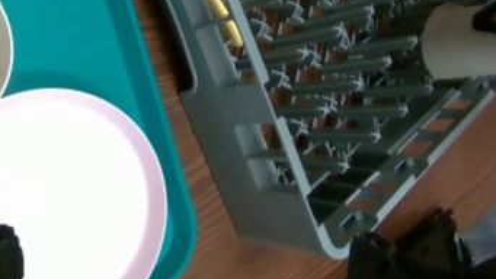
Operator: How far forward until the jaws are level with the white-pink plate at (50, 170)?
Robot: about 0.216 meters
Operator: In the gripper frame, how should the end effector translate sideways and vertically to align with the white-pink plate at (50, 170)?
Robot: left 0.101 meters; down 0.141 meters
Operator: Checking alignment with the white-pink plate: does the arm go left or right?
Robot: left
